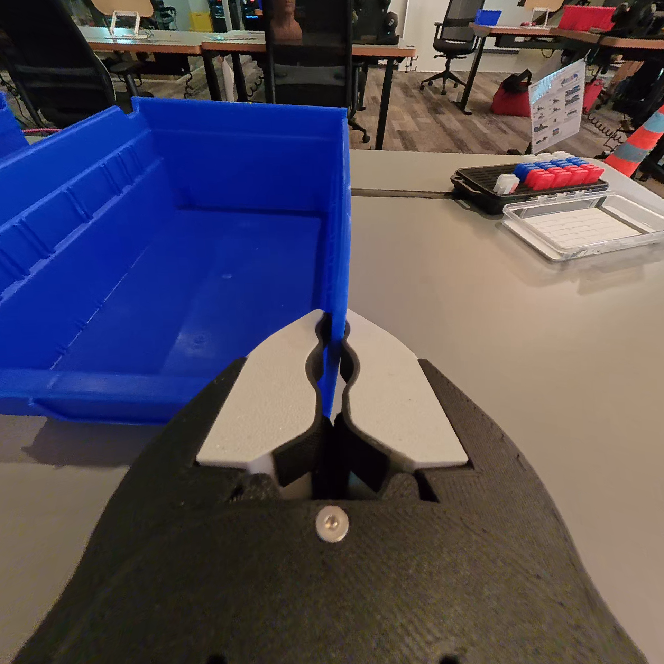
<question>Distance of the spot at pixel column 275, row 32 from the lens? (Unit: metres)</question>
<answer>I'd estimate 1.45 metres.</answer>
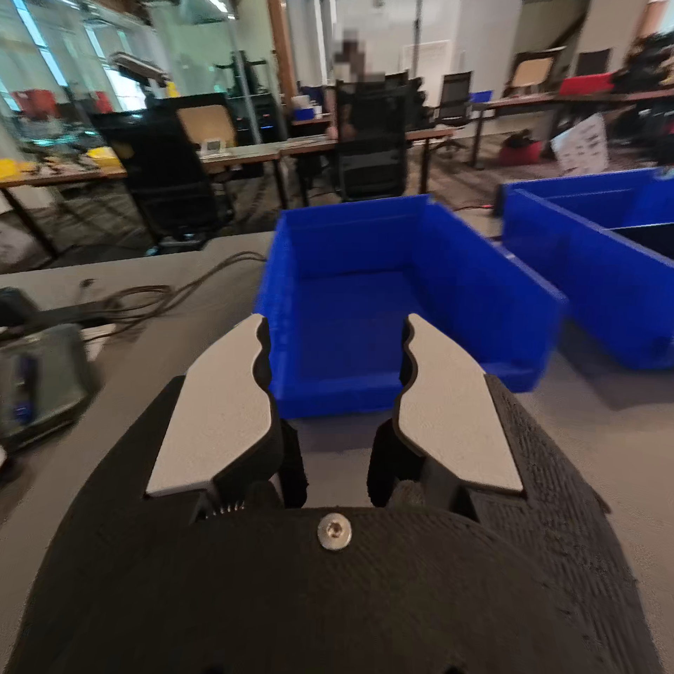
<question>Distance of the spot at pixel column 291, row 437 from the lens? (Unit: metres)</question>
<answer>I'd estimate 0.24 metres.</answer>
